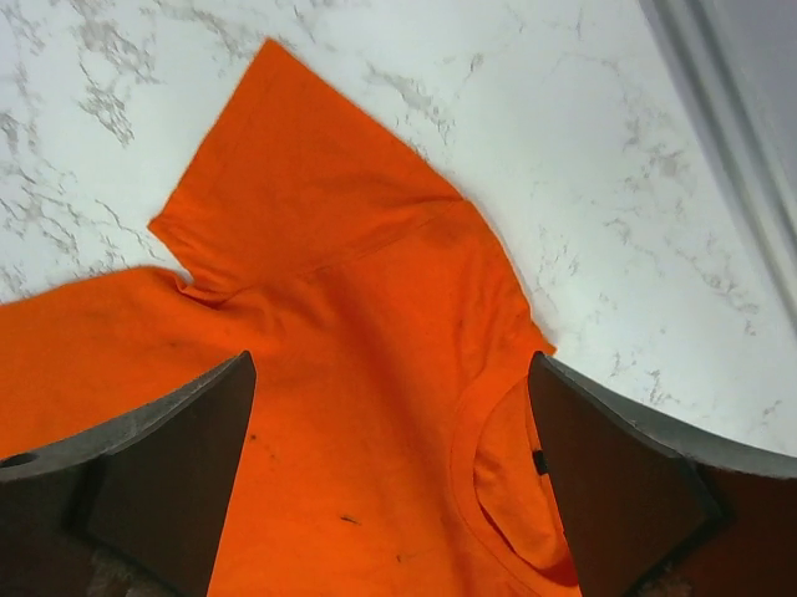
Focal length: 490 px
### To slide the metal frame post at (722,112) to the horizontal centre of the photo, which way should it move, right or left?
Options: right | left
left

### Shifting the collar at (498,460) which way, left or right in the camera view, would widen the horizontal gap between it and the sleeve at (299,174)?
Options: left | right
right

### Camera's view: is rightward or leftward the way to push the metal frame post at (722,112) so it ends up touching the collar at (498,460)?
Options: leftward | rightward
leftward

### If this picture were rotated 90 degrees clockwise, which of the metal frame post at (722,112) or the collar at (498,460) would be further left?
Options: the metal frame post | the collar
the collar

